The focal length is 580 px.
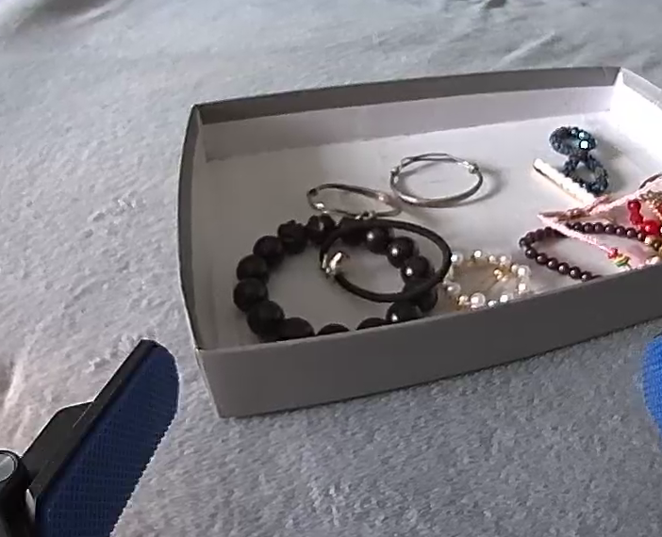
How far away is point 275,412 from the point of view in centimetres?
19.9

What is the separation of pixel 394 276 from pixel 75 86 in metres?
0.34

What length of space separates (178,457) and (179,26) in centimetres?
48.5

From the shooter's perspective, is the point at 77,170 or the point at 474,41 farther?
the point at 474,41

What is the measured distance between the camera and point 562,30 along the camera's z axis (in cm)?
53.6

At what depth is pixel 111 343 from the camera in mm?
225

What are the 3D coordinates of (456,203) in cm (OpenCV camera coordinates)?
(6.5, -3.3, 29.3)

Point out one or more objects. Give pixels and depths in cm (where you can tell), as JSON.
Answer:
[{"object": "dark red bead bracelet", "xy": [558, 251]}, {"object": "grey bedspread", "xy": [35, 218], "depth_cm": 29.0}, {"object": "pearl bracelet", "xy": [488, 279]}, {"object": "black hair tie", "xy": [388, 260]}, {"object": "shallow grey cardboard tray", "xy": [412, 373], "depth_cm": 19.8}, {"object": "black bead bracelet", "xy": [280, 274]}]

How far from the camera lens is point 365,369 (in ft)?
0.62

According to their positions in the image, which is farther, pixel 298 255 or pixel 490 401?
pixel 298 255

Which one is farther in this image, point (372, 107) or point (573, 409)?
point (372, 107)

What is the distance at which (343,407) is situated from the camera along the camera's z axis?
20.0 cm

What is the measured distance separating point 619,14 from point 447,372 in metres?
0.61

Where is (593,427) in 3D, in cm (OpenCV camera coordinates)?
(8.9, 5.8, 18.4)

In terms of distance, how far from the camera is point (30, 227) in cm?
28.4

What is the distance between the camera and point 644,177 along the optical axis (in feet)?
0.99

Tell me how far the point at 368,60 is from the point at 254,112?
0.18 m

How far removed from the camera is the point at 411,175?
1.032ft
